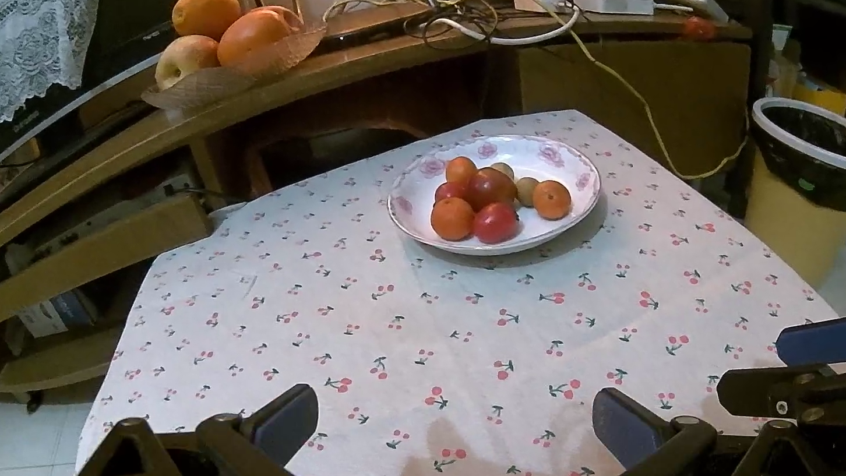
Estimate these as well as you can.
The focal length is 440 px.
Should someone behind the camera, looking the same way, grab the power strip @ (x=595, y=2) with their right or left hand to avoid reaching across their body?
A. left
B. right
B
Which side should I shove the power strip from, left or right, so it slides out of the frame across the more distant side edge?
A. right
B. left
A
